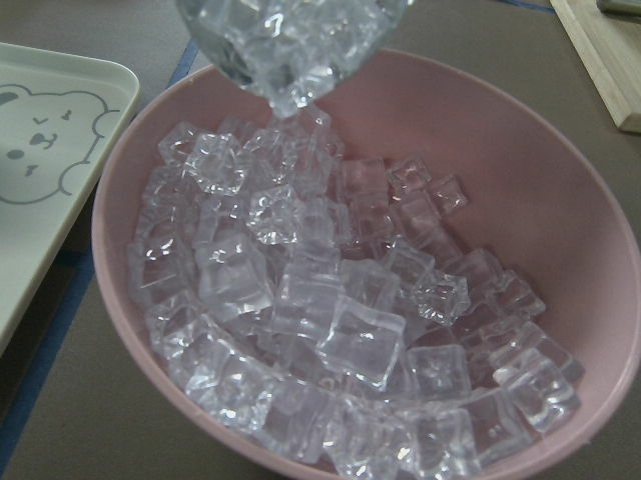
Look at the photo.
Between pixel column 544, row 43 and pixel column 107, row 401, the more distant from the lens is pixel column 544, row 43.
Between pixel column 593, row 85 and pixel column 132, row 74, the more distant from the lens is pixel column 593, row 85.
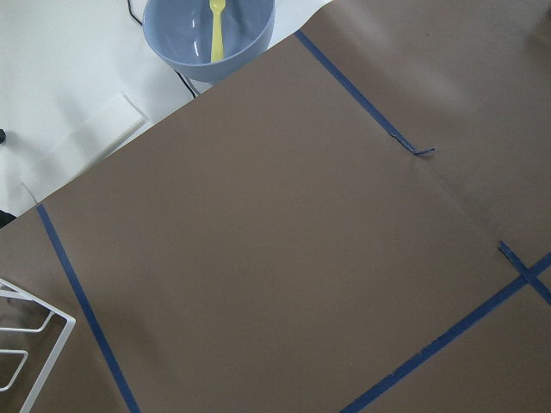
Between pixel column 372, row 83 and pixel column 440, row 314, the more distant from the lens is pixel column 372, row 83.
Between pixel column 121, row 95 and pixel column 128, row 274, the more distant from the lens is pixel column 121, row 95.
